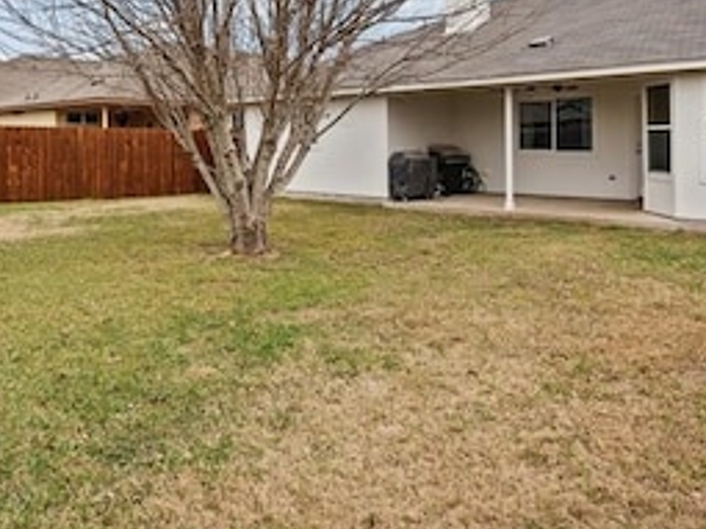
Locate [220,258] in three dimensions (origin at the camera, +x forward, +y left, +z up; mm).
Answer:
(10162, 1582, 107)

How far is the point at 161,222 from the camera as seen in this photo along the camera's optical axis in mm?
14253

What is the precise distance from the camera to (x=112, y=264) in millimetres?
9838

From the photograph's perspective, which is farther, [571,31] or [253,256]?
[571,31]

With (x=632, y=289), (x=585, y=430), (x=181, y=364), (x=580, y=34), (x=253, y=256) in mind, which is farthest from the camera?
(x=580, y=34)

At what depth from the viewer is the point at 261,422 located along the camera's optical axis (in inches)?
187

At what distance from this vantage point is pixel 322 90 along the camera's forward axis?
10.3 m

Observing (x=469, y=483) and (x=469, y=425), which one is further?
(x=469, y=425)

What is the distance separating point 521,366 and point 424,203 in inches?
428

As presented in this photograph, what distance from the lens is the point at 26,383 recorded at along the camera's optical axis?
5372 millimetres

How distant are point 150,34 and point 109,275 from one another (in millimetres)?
2855

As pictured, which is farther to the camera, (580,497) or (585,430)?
(585,430)

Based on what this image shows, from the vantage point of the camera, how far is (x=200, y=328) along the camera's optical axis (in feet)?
22.3

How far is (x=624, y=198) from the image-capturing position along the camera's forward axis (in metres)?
15.5

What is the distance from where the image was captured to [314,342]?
6365 mm

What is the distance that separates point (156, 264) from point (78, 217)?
253 inches

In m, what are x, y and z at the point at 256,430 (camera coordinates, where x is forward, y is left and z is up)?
(4.62, 0.51, -0.85)

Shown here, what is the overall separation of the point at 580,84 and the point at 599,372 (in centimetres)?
1085

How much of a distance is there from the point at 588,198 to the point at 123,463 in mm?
13292

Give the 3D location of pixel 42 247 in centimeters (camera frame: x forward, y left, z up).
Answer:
(1141, 415, 27)

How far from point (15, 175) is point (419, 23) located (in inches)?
469

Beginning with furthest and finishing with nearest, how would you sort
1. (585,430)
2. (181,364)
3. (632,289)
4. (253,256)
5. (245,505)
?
1. (253,256)
2. (632,289)
3. (181,364)
4. (585,430)
5. (245,505)

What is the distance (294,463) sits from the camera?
13.7 feet
